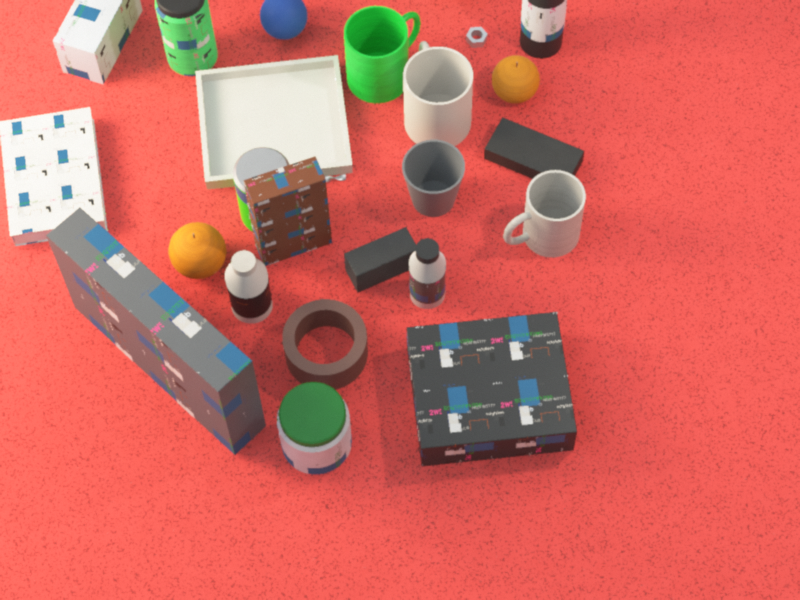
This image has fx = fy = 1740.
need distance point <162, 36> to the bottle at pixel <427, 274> Approximately 52cm
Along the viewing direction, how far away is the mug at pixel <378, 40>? Approximately 241cm
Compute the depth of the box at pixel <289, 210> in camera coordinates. Approximately 219cm
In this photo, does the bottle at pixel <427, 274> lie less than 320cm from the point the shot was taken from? Yep
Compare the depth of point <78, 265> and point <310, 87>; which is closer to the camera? Point <78, 265>
